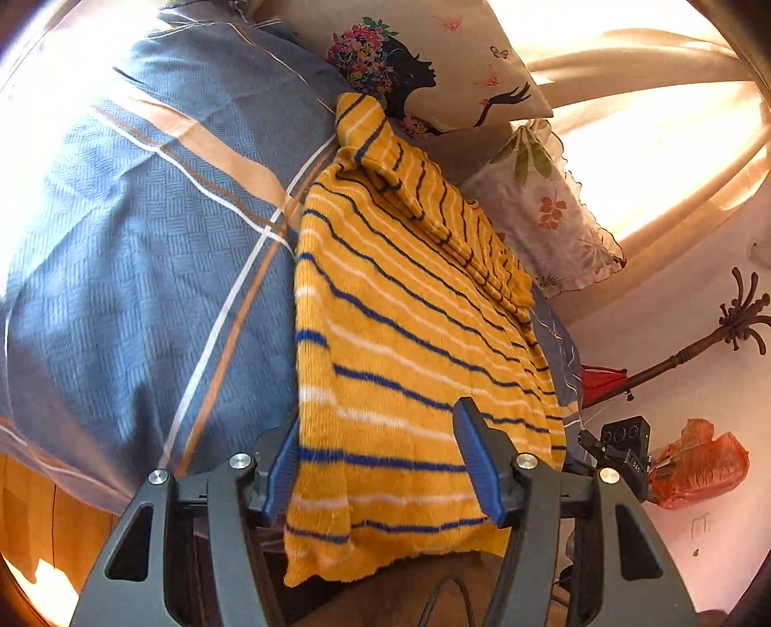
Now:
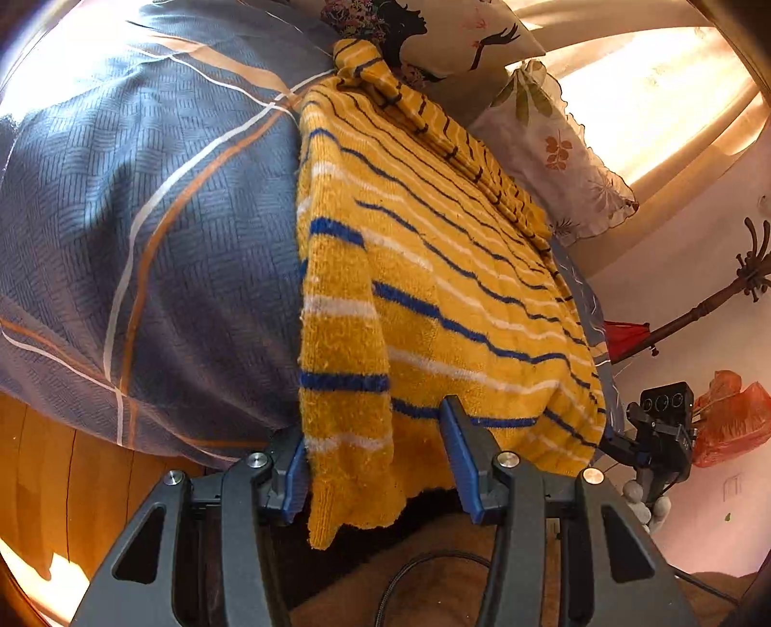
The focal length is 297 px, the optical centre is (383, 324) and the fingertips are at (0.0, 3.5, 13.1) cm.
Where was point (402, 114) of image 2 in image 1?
[400, 201]
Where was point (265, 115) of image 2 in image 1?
[261, 249]
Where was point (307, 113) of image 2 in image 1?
[303, 230]
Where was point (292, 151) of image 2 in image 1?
[289, 310]
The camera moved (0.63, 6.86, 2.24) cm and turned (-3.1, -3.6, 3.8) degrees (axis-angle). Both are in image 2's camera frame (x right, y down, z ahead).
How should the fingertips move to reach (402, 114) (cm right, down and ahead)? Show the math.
In image 1: (400, 201)
Lens distortion: too large to triangulate
Depth ≈ 22.3 cm
Right of the camera ≈ 1.7 cm
Down from the camera ≈ -19.4 cm
Offset = (right, down, depth) − fingertips = (1.7, -19.4, 22.3) − (0.0, 3.5, 13.1) = (1.7, -22.9, 9.2) cm
Would closing now pinch that exact spot? no
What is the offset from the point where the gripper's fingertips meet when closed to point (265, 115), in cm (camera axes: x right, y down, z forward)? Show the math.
In image 1: (261, 249)
Lens distortion: too large to triangulate
Depth ≈ 11.8 cm
Right of the camera ≈ -6.2 cm
Down from the camera ≈ -11.0 cm
Offset = (right, down, depth) − fingertips = (-6.2, -11.0, 11.8) − (0.0, 3.5, 13.1) = (-6.2, -14.5, -1.3) cm
Would closing now pinch that exact spot? no
